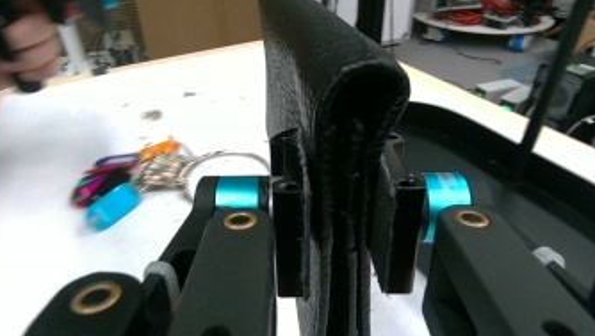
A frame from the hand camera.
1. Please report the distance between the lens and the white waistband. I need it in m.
I can't see the white waistband here.
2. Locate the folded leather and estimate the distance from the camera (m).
330,130, 0.09 metres
